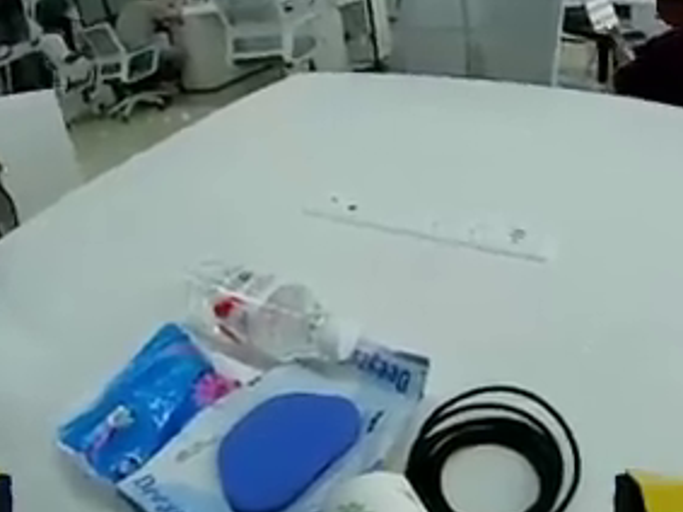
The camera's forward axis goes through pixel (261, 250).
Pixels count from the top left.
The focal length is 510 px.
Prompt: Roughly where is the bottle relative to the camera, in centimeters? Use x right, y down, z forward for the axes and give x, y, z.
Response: (-4.3, 4.1, 41.2)

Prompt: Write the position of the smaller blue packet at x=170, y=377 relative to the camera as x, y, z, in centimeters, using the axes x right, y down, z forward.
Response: (-10.1, 9.7, 38.8)

